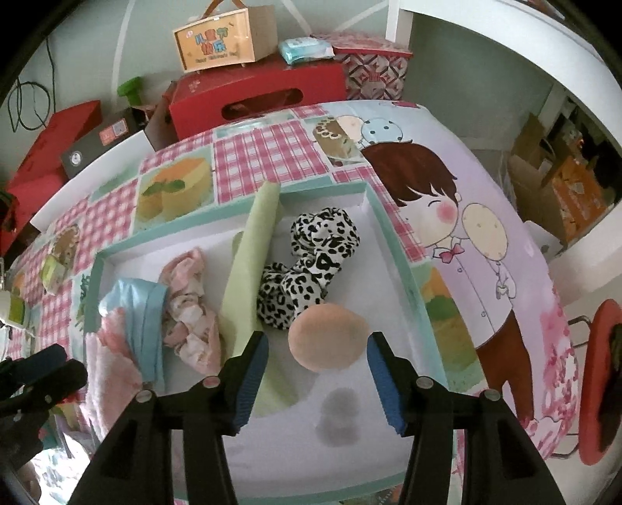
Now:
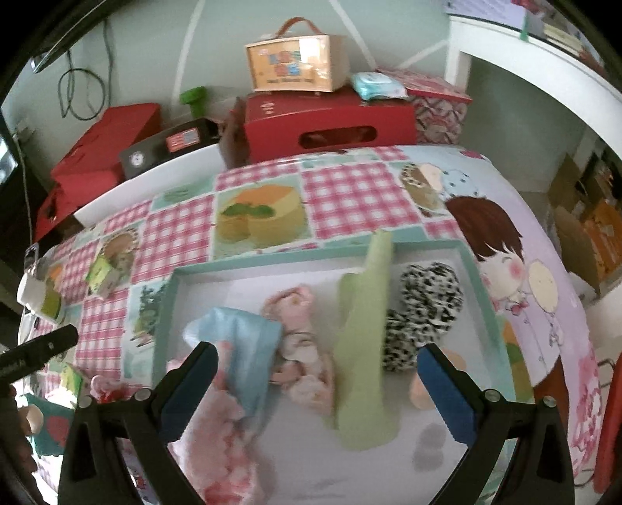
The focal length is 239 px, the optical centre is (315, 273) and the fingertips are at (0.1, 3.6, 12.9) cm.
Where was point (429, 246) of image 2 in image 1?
[328, 192]
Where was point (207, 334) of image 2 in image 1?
[113, 304]
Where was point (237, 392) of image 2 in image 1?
[136, 356]
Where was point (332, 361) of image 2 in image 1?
[217, 320]
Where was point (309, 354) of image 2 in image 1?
[191, 314]
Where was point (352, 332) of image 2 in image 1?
[231, 288]
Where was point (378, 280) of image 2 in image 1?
[254, 232]
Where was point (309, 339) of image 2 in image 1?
[191, 299]
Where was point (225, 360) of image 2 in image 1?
[121, 325]
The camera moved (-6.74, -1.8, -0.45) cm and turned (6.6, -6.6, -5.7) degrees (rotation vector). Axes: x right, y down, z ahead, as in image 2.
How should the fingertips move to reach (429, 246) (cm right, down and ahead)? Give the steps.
In image 1: (328, 192)
Lens distortion: too large to triangulate
Depth by eye ≈ 20.3 cm
Right of the camera ≈ 10.6 cm
Down from the camera ≈ -2.6 cm
From the fingertips = (right, down, depth) - fingertips = (10.6, -2.6, 20.3) - (0.1, 3.6, 12.9) = (10.5, -6.2, 7.4) cm
If I closed now, would that point be between the fingertips? no
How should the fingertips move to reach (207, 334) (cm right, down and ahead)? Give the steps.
In image 1: (113, 304)
Lens distortion: too large to triangulate
Depth by eye ≈ 15.7 cm
Right of the camera ≈ -7.8 cm
Down from the camera ≈ 4.4 cm
From the fingertips = (right, down, depth) - fingertips = (-7.8, 4.4, 15.7) - (0.1, 3.6, 12.9) = (-7.9, 0.8, 2.8) cm
If I closed now, would that point be between the fingertips? no
